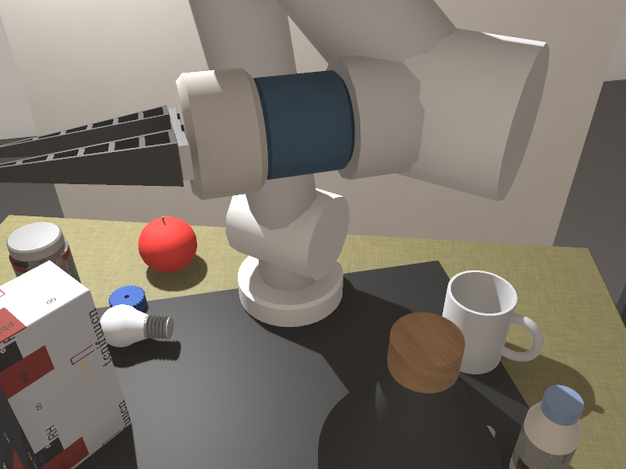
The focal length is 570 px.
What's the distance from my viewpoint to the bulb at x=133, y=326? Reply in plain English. Maybe 24.4 inches.
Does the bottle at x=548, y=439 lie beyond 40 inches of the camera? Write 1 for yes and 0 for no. 0
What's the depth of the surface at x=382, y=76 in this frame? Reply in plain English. I'd estimate 13.0 inches.
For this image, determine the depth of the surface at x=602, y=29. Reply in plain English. I'd say 29.9 inches.
